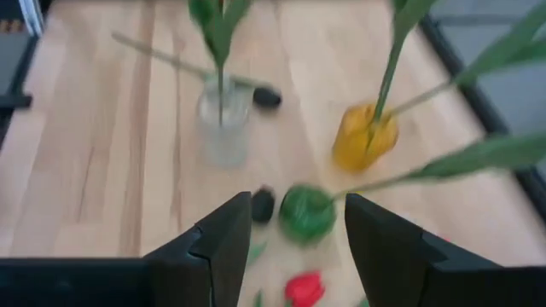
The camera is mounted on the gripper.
Query: how far to the yellow vase located at [363, 136] from the fingertips
In centimetres, please. Roughly is fine.
Result: 24 cm
Query: Can you tell how far the green vase located at [306, 212] is from the camera? In centimetres, please. Roughly is fine.
Result: 29 cm
Query: wrist camera: gripper needs up or down to point at the green vase located at [306, 212]?
Result: down
Query: Please say if the green vase located at [306, 212] is on the left or right of the tool.
Result: right
